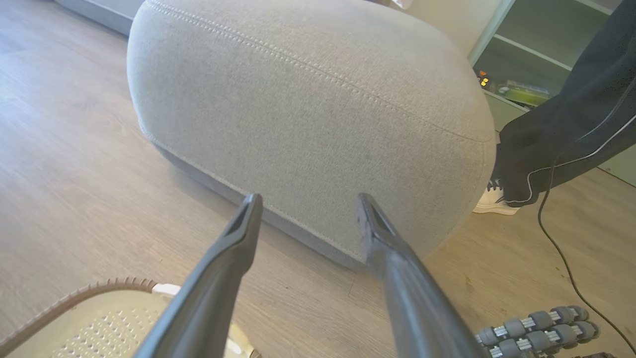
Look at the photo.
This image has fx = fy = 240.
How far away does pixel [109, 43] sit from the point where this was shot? 35.4 in.
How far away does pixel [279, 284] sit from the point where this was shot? 16.8 in.
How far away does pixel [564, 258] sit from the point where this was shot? 28.0 in.
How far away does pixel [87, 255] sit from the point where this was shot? 14.5 in.
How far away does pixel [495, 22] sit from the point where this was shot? 49.4 in.
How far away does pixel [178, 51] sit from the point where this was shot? 12.7 in.
